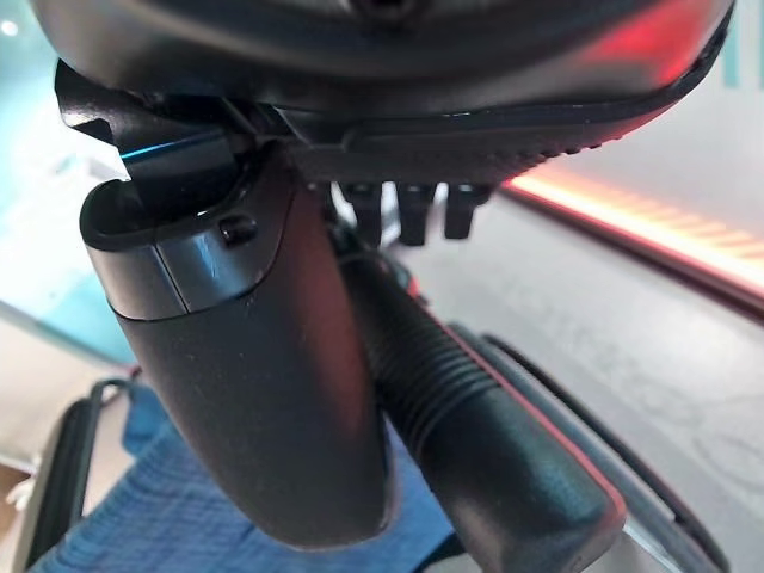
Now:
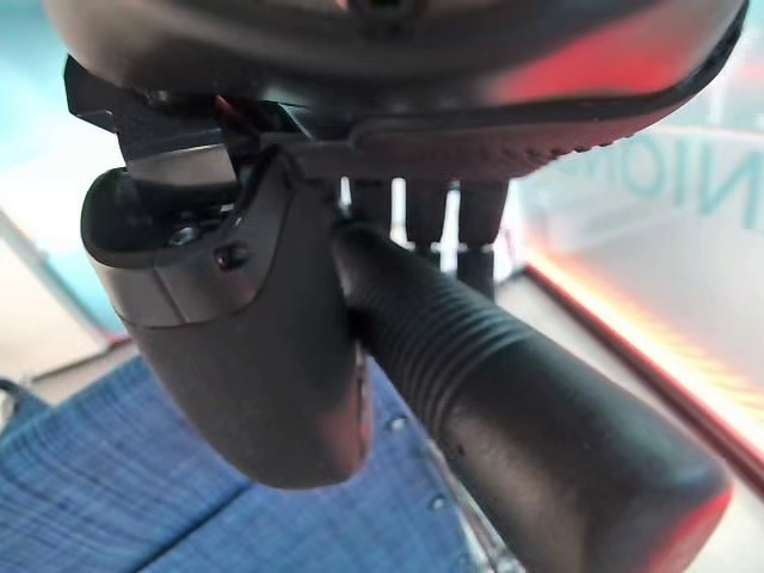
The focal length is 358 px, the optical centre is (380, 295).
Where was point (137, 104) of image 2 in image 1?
on the gripper
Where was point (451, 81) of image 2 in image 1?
on the gripper
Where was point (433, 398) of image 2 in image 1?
on the gripper
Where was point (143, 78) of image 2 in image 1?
on the gripper
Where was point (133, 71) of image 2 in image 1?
on the gripper
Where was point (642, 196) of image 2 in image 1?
hidden
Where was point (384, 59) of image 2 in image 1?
on the gripper
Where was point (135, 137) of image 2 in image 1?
on the gripper
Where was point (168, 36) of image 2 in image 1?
on the gripper
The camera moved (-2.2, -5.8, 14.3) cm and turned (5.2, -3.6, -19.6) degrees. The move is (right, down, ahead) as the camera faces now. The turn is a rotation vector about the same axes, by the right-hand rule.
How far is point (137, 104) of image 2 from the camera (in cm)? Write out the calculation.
Match in image 1: it moves with the camera, so can't triangulate
Depth ~ 5.5 cm
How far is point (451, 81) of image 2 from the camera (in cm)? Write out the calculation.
Match in image 1: it moves with the camera, so can't triangulate
Depth ~ 4.8 cm
